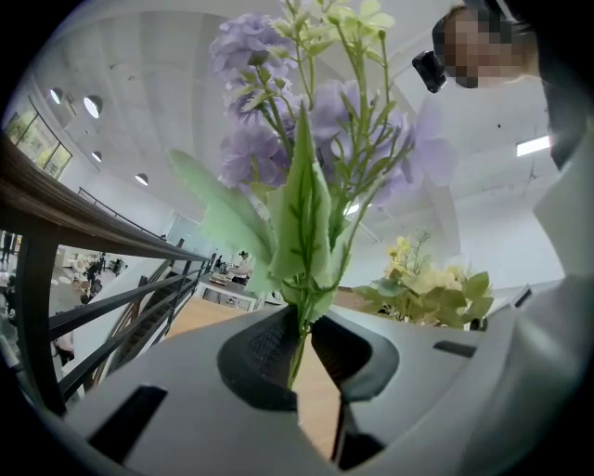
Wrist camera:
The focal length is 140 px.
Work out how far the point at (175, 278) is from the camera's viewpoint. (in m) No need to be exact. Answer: It's 0.88 metres away.
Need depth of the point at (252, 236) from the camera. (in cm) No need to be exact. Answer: Looks like 10 centimetres.
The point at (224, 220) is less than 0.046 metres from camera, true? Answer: no
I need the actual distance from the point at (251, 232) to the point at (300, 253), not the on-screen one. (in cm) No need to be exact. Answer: Roughly 4 centimetres.
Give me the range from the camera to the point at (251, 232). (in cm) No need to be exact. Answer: 10 centimetres, roughly.
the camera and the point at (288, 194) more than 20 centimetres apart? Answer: no
